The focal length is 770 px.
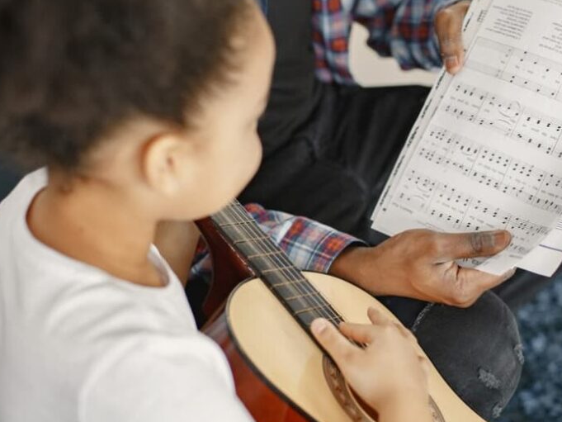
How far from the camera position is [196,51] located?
0.49m

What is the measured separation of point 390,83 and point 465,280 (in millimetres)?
1023

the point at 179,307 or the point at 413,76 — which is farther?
the point at 413,76

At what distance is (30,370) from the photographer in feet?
1.81

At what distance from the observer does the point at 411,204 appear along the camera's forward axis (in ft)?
3.11

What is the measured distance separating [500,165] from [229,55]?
489 millimetres

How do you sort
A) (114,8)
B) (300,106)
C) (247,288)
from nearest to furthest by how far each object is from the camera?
(114,8), (247,288), (300,106)

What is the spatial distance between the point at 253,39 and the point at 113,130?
0.38ft

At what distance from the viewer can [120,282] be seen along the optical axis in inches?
22.6

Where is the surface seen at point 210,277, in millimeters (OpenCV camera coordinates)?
(-87, 82, 954)

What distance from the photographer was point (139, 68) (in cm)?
47

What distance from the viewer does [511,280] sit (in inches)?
42.1

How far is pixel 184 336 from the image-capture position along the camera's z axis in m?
0.55

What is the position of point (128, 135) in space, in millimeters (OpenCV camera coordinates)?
(-100, -49, 511)

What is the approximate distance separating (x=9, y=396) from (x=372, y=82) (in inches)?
54.9

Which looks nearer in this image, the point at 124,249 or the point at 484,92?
the point at 124,249

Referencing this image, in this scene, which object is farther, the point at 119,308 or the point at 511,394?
the point at 511,394

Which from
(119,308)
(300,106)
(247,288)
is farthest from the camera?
(300,106)

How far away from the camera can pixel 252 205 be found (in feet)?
3.32

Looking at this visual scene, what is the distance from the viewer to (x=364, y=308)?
87cm

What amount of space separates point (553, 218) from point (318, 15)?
1.52ft

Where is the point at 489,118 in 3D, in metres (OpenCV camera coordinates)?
(0.25, -0.11, 0.91)

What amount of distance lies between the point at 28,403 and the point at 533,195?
59cm
